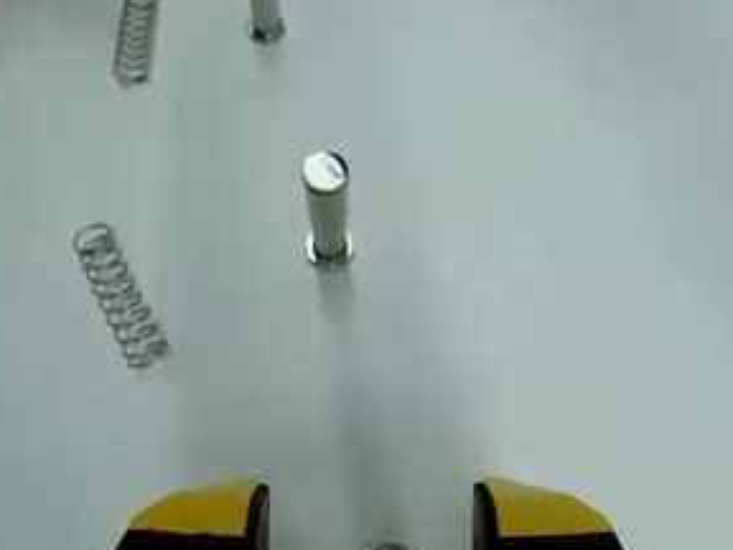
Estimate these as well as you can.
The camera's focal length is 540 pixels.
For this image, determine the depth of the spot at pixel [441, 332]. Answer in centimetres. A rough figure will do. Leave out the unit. 18
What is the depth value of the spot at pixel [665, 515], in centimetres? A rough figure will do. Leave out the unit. 17
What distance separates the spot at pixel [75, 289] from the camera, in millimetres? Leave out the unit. 179
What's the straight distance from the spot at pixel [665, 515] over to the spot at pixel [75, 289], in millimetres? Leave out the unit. 237
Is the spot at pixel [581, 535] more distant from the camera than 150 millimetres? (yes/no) no
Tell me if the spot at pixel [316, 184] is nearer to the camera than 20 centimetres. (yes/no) yes
